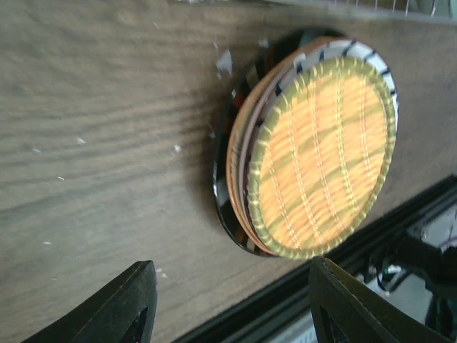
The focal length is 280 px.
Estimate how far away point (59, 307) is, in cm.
20.5
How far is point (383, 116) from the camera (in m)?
0.265
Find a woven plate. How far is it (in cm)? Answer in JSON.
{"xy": [323, 151], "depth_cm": 25.1}
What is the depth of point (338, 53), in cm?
22.3
